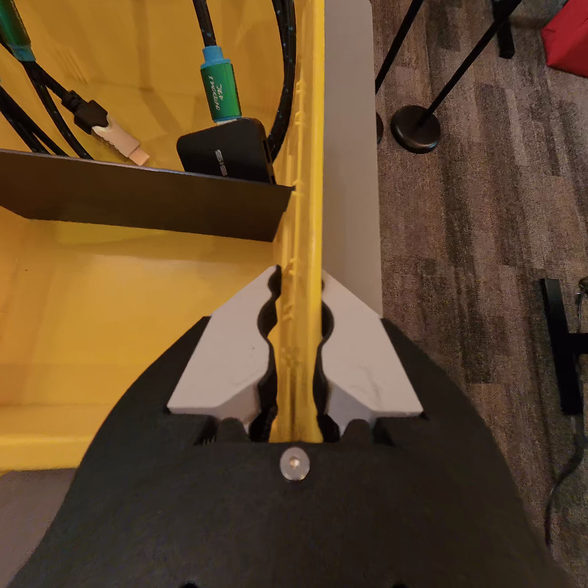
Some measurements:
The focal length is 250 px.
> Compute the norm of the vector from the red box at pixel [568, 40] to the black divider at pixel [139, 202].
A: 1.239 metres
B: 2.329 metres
B: 2.329 metres
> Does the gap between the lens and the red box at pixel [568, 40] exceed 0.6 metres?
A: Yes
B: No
A: Yes
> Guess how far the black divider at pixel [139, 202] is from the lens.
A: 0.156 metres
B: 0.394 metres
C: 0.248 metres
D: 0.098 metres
A: 0.156 metres
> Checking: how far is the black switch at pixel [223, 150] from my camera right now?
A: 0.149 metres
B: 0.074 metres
A: 0.149 metres
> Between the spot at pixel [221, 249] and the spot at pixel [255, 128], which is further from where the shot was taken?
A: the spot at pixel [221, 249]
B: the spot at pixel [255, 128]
A: the spot at pixel [221, 249]
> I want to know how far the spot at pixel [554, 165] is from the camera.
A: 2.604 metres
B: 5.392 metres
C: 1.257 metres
C: 1.257 metres
